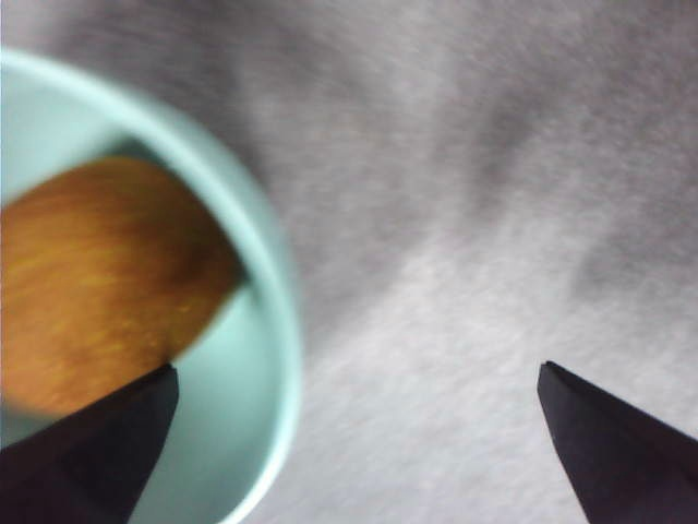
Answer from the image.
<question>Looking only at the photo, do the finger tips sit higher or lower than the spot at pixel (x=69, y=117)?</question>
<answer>lower</answer>
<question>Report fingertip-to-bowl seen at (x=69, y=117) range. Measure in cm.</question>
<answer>10.9cm</answer>
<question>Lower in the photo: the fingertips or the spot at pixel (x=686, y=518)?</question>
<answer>the spot at pixel (x=686, y=518)</answer>
